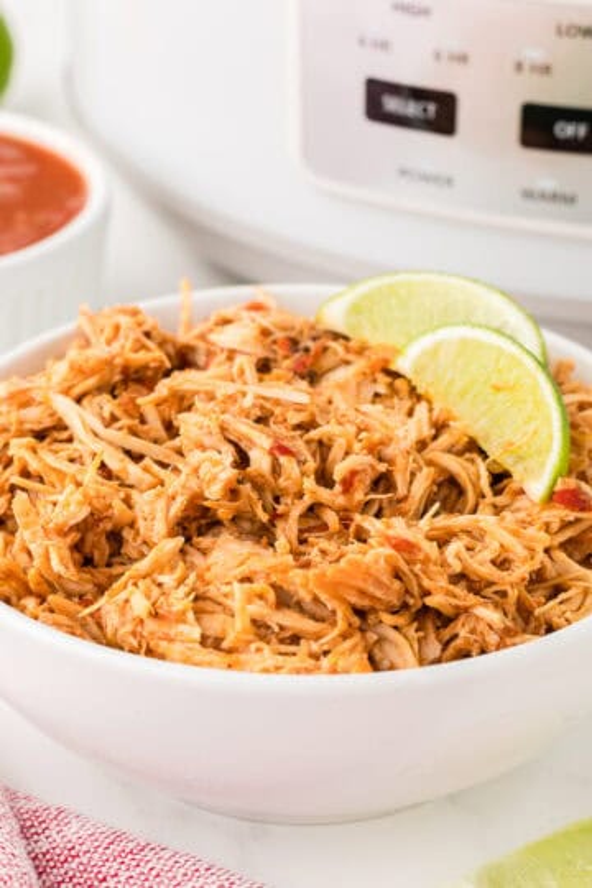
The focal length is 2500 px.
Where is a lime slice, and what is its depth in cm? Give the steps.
Pixel: (425, 309)
Opposite edges: (323, 305), (533, 319)
Size in pixels = sqrt((533 - 323)^2 + (319 - 305)^2) = 210 px
Physical size: about 4.8 cm
Distance = focal length * physical size / size in pixels = 2500 * 4.8 / 210 = 57.1 cm
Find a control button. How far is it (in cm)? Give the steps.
Pixel: (411, 107)
Opposite edges: (365, 96), (454, 117)
Size in pixels = sqrt((454 - 365)^2 + (117 - 96)^2) = 91 px
Physical size: about 2.3 cm
Distance = focal length * physical size / size in pixels = 2500 * 2.3 / 91 = 63.2 cm
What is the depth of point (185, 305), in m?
0.592
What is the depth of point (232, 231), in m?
0.678
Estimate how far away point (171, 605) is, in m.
0.503
